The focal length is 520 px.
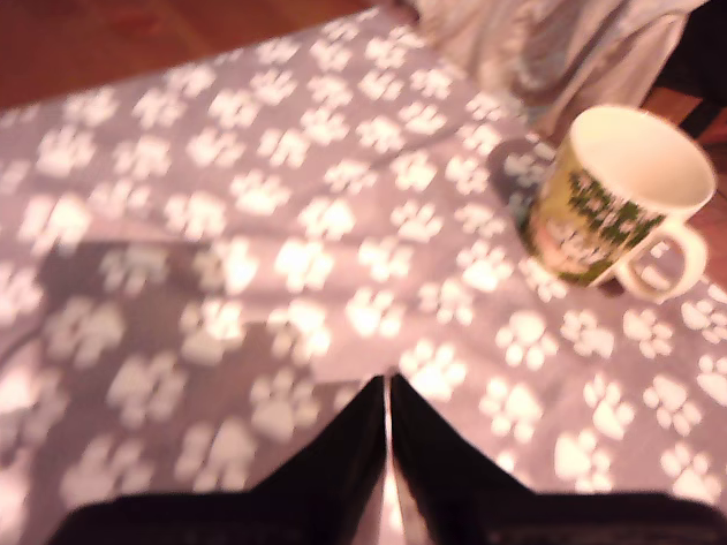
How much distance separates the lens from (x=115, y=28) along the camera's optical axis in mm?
387

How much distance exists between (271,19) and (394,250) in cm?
24.8

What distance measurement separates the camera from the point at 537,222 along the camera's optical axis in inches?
12.64

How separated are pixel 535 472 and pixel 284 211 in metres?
0.197

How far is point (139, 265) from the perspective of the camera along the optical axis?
0.898 ft

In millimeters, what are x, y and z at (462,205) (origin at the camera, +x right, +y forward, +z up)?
(66, 346, 45)

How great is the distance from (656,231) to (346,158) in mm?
191

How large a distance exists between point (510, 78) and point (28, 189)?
0.481m

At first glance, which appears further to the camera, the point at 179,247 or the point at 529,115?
the point at 529,115

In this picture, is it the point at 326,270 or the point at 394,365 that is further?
the point at 326,270

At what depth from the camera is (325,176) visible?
0.338 m

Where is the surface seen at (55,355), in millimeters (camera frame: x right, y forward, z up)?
(-141, 239, -38)

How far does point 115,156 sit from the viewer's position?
314 mm

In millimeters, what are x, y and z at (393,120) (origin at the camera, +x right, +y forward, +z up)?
(22, 385, 112)

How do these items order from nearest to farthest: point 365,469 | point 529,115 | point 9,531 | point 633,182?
point 365,469, point 9,531, point 633,182, point 529,115

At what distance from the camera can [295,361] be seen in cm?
25.9

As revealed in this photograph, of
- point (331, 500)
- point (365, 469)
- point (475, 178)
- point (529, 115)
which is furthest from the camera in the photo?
point (529, 115)

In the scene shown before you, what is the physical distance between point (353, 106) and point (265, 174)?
98 millimetres

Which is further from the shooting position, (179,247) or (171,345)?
(179,247)

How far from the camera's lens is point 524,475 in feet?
0.813

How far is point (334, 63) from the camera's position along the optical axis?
1.345ft

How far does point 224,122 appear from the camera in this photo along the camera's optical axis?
0.349m

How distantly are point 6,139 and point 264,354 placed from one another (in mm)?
204
